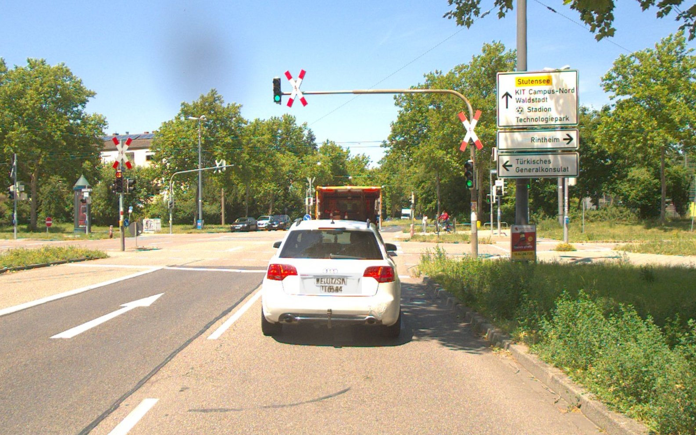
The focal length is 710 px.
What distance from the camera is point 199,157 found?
256ft

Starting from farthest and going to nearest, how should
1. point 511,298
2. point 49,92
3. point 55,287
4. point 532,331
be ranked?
point 49,92
point 55,287
point 511,298
point 532,331

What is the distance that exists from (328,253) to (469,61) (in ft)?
184

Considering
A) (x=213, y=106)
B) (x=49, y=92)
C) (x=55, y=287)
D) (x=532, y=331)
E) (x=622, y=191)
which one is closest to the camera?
(x=532, y=331)

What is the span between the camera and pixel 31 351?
25.4 ft

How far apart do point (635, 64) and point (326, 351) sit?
5239 cm

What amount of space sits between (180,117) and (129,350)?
73949 millimetres

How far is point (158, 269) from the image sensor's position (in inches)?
768

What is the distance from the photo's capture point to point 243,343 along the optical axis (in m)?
8.28

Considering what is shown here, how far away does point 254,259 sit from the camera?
930 inches

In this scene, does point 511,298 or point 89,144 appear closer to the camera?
point 511,298

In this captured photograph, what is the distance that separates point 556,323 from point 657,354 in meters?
1.19

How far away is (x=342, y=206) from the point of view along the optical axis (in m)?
27.0

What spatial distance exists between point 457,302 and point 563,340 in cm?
453

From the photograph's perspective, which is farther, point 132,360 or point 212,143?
point 212,143

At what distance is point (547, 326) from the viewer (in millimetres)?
7472

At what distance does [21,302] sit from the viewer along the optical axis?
11992 mm

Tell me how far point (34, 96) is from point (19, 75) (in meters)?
4.61

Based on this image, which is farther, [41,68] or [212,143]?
[212,143]

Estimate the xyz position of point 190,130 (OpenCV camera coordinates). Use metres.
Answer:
(-16.55, -8.68, 74.17)

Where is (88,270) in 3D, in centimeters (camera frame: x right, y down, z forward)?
(-700, 137, 1893)

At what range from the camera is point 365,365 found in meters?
7.57

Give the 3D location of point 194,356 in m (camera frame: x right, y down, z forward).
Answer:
(-1.62, 1.41, 7.48)
